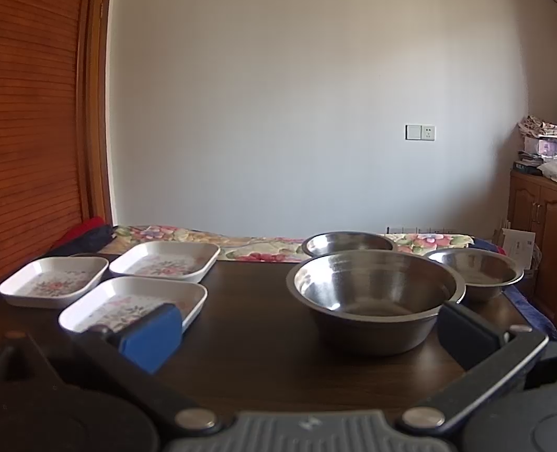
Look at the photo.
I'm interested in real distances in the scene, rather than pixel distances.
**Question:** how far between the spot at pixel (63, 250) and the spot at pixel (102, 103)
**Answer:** 4.6 ft

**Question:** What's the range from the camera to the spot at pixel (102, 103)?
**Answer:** 7.2 ft

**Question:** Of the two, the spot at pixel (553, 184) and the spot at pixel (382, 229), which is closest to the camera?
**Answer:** the spot at pixel (553, 184)

